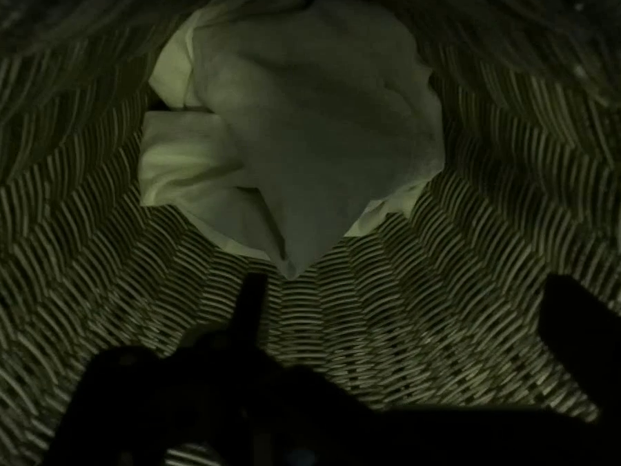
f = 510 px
Seen from the camera, point 350,320 lies at a depth of three hundred forty-one millimetres.
The white cloth @ 332,117 sits two hundred ninety-seven millimetres from the camera.
Along the camera's viewing axis, point 259,132 is two hundred eighty-eight millimetres out.
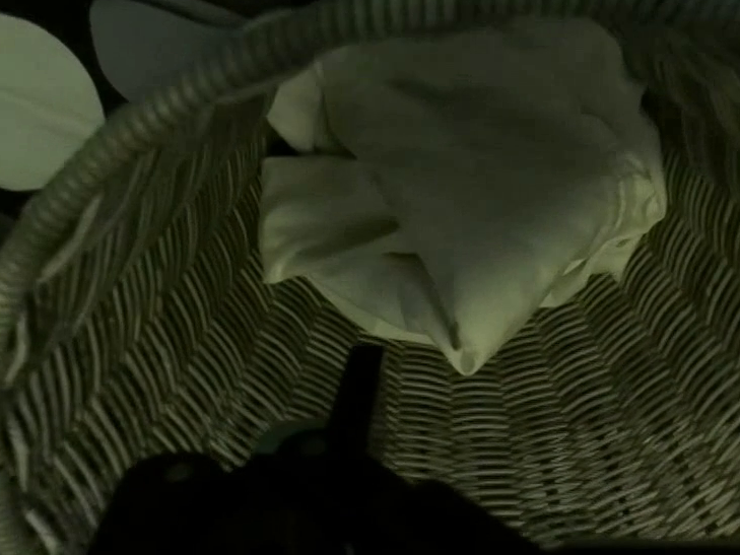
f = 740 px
Seen from the camera, the white cloth @ 489,156 lies at a depth of three hundred twenty-two millimetres.
Point 18,44 sits four hundred seven millimetres from the camera.
Along the camera's viewing axis, point 177,87 is one hundred forty-one millimetres out.
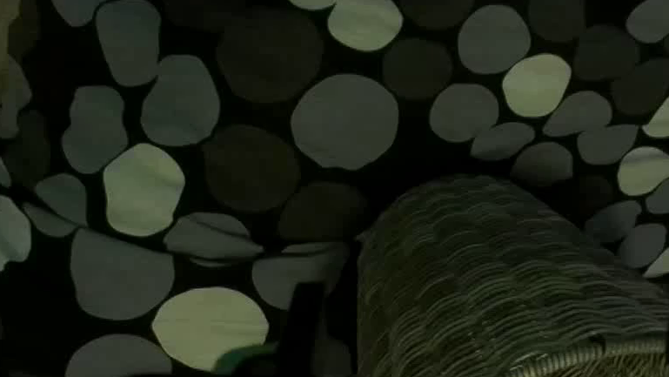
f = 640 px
Seen from the camera, the basket @ 491,270 lies at a depth of three hundred ninety-nine millimetres.
Point 444,354 sits three hundred forty-eight millimetres from the camera.
Along the camera's viewing axis, point 123,316 is five hundred eighty-nine millimetres out.
